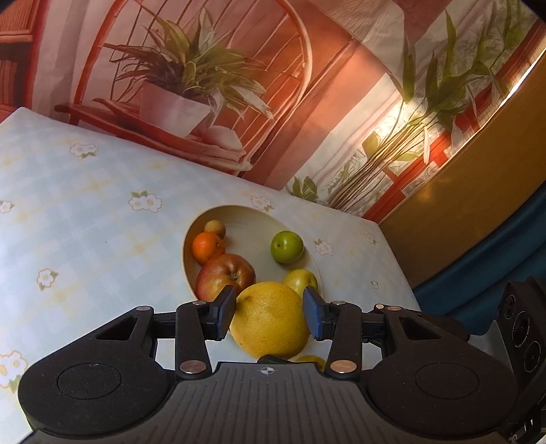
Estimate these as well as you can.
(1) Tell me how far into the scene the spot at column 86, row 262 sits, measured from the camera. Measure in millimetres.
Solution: 213
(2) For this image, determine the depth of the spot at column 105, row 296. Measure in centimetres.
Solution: 20.6
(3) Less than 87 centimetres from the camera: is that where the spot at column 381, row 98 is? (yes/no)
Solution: yes
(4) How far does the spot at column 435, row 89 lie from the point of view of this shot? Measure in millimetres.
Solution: 438
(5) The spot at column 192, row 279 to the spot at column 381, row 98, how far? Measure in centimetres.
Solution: 50.5
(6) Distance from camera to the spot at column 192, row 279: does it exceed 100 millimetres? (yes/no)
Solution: yes
